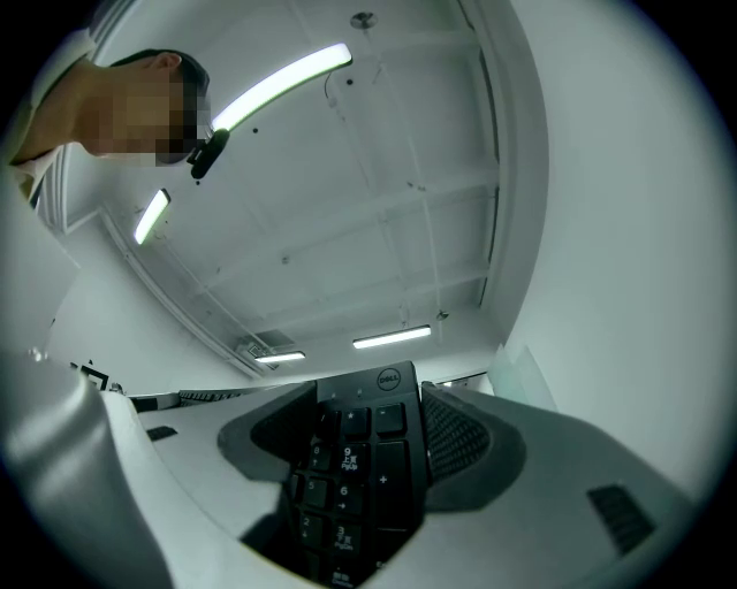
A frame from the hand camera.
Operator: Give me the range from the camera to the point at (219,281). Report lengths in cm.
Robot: 238.2 cm
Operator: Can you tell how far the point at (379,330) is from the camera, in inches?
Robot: 134.1 in
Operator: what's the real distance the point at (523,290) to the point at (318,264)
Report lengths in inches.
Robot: 108.7 in
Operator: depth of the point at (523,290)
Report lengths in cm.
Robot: 169.4 cm
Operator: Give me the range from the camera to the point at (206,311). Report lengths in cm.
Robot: 281.3 cm
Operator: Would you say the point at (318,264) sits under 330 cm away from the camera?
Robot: yes
